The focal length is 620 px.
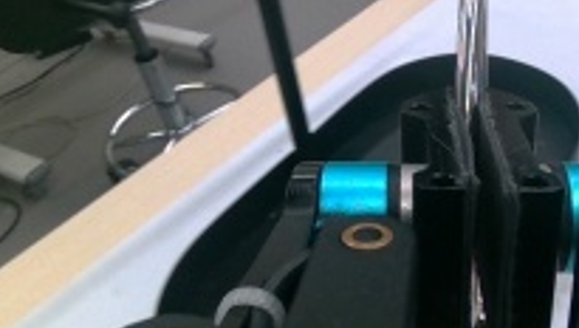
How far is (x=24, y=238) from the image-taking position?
4.752 ft

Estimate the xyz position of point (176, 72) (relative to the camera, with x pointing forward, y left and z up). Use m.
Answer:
(1.831, 0.310, 0.264)

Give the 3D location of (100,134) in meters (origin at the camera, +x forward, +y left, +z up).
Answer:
(1.687, 0.469, 0.078)

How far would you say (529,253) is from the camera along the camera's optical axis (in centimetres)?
8.0

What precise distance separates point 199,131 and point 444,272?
0.436 m

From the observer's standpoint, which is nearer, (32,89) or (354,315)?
(354,315)

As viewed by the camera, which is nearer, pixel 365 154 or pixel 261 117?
pixel 365 154

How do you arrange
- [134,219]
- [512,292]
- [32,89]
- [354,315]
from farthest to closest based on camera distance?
[32,89] > [134,219] > [512,292] > [354,315]

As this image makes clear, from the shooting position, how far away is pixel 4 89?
1.976 meters

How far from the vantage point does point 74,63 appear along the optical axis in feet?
6.591

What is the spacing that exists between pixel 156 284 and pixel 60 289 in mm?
57

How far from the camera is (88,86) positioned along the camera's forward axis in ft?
6.210

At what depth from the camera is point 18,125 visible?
1.804 meters

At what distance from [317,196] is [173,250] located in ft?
1.043

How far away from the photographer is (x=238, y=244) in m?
0.369

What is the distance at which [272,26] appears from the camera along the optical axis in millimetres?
317

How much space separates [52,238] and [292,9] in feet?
5.434

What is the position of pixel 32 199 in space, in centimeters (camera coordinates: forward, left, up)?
(154.9, 57.4, -7.8)

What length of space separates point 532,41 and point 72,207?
1238 millimetres

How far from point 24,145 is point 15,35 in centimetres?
160.2

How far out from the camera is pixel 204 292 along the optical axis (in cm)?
35.3

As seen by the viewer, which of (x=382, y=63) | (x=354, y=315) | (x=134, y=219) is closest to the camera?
(x=354, y=315)

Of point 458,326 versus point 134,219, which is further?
point 134,219
